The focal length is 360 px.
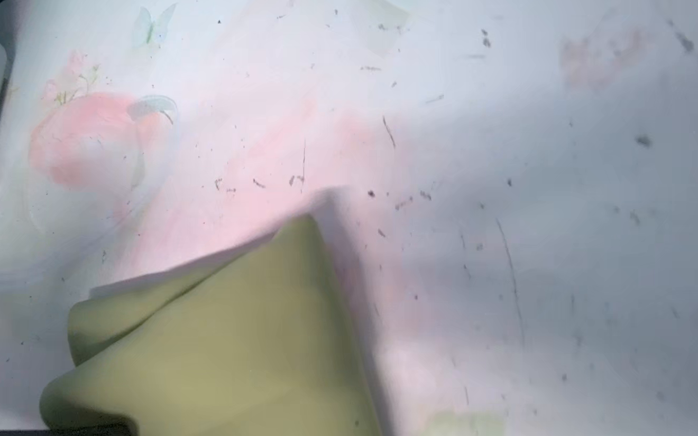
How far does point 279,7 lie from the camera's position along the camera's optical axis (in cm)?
24.1

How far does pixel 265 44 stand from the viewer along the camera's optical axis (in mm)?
237

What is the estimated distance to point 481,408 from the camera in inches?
5.88

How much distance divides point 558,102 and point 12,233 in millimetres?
413

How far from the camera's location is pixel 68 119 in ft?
0.968

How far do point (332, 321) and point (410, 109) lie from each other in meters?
0.108

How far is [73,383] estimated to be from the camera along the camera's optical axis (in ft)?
0.582

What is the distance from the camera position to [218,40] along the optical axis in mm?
253

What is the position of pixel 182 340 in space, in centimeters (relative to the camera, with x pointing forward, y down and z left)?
(16.7, 5.9, 8.5)

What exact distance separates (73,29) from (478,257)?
390 mm

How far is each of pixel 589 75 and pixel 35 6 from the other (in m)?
0.482

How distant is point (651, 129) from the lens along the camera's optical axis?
159mm

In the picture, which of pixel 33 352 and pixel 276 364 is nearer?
pixel 276 364

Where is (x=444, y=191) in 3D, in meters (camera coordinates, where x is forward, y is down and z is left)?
(0.178, -0.010, -0.044)

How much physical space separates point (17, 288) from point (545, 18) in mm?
404

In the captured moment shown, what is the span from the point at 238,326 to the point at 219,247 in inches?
2.54

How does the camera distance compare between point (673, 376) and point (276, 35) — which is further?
point (276, 35)

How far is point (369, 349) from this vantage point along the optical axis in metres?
0.169

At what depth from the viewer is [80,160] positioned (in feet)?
0.911

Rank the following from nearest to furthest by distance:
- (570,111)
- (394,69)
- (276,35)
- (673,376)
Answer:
(673,376), (570,111), (394,69), (276,35)

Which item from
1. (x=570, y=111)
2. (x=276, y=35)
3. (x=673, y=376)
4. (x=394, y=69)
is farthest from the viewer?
(x=276, y=35)

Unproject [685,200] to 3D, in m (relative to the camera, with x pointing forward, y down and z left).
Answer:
(0.150, -0.005, -0.123)

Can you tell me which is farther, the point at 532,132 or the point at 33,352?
the point at 33,352
